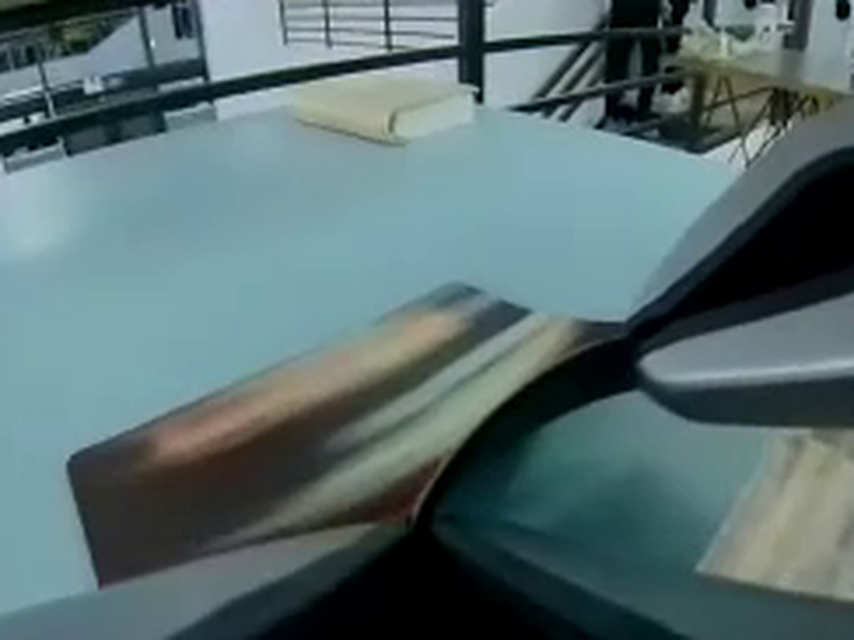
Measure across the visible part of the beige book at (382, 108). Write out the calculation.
Actual size ≈ 24.3 cm
Opposite edges: (292, 108), (474, 108)
Size in pixels = 474 − 292 = 182 px
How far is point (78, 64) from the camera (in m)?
6.04
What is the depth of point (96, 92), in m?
6.18
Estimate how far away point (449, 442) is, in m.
0.21
